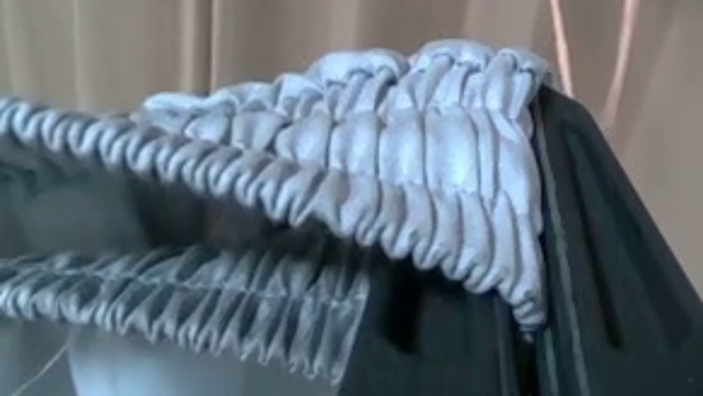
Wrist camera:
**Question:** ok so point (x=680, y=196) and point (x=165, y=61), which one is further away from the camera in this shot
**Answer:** Point (x=165, y=61)

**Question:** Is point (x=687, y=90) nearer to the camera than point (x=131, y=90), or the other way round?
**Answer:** Point (x=687, y=90)

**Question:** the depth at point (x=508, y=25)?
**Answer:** Around 70.5 cm

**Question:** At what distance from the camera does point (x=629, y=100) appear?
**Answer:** Around 68.0 cm

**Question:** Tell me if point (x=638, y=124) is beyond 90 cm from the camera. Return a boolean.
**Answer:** False

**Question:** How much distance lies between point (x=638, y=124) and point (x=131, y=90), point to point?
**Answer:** Around 58.6 cm

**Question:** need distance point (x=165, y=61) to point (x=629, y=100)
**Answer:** Around 53.2 cm

